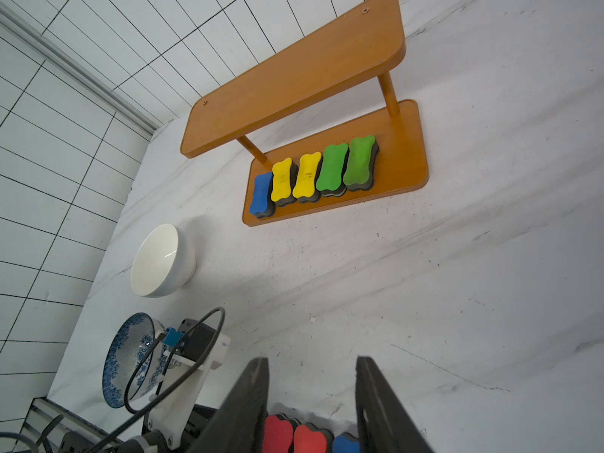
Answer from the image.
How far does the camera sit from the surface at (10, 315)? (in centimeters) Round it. ~58 cm
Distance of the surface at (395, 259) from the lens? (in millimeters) ~293 mm
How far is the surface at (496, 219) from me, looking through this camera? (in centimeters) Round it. ~26 cm
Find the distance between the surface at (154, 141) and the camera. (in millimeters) ~794 mm
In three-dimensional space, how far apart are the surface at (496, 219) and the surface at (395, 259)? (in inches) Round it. ~4 in
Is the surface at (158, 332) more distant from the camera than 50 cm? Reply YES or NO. NO
